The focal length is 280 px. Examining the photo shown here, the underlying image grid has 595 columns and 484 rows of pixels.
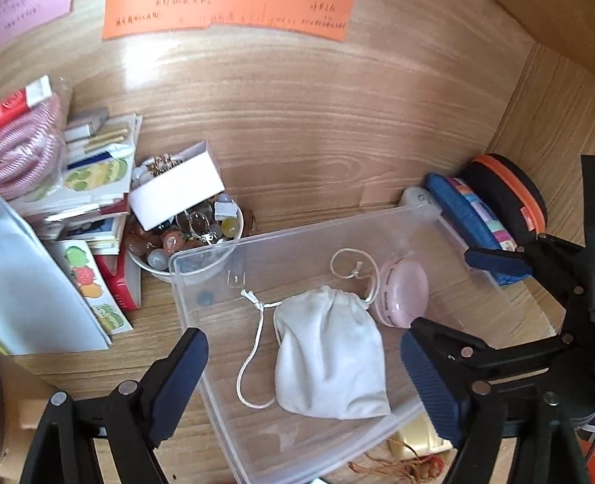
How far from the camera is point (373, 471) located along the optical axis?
15.1cm

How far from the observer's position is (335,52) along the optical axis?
0.690 feet

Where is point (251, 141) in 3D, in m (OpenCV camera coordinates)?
(-0.045, -0.099, 0.254)

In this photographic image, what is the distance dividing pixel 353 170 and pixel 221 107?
0.176 metres

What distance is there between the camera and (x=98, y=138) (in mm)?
145

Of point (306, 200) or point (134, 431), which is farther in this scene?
point (306, 200)

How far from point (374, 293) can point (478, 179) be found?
10.86 inches

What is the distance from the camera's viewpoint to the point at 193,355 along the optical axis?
9.5cm

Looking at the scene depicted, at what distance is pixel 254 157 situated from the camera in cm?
26.7

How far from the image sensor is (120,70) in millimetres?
154

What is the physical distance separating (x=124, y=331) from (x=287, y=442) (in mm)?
166

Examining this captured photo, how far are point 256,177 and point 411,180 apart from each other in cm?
23.4

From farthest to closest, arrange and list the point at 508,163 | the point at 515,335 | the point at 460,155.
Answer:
1. the point at 460,155
2. the point at 508,163
3. the point at 515,335

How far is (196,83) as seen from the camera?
0.632 ft

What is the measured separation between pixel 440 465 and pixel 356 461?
0.071 m

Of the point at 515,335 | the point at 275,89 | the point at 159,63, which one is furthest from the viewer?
the point at 515,335

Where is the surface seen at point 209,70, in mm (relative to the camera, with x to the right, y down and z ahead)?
(-74, -144, 189)

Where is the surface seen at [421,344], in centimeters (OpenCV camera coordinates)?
(4.7, 3.8, 9.1)

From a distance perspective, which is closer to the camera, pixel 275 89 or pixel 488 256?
pixel 488 256

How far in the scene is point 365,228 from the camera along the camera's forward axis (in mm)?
248

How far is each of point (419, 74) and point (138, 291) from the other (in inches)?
14.39

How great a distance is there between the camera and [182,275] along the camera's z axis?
0.629ft

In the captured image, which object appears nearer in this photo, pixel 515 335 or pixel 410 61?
pixel 410 61
